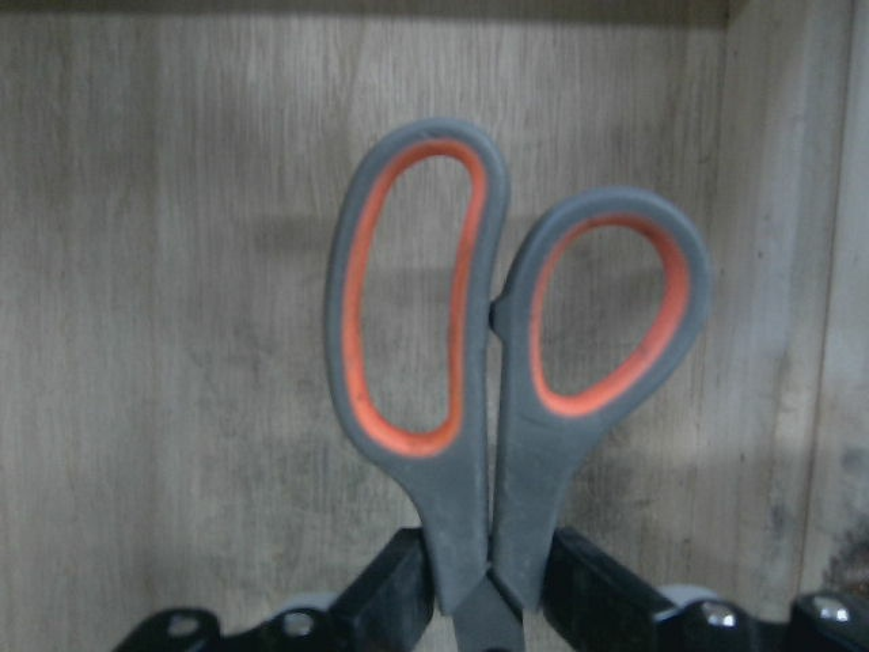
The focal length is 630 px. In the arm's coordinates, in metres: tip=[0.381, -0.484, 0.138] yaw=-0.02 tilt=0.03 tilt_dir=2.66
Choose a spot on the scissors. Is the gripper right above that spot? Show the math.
Scissors: pixel (455, 491)
Where the gripper would land: (484, 555)
Gap right in the picture ≈ -0.007 m
Gap up in the picture ≈ 0.027 m
Picture right, in the arm's axes = (cos(yaw), sin(yaw)) = (cos(-0.02), sin(-0.02)) = (1.000, -0.020)
Picture up, in the arm's axes = (-sin(yaw), cos(yaw)) = (0.020, 1.000)
Move = gap right * picture right + gap up * picture up = -0.007 * (1.000, -0.020) + 0.027 * (0.020, 1.000) = (-0.006, 0.027) m
New position = tip + move = (0.381, -0.484) + (-0.006, 0.027) = (0.375, -0.457) m
Length of the move = sqrt((-0.006)^2 + 0.027^2) = 0.028 m
Lined up (within 0.02 m)? 0.028 >= 0.02, so no
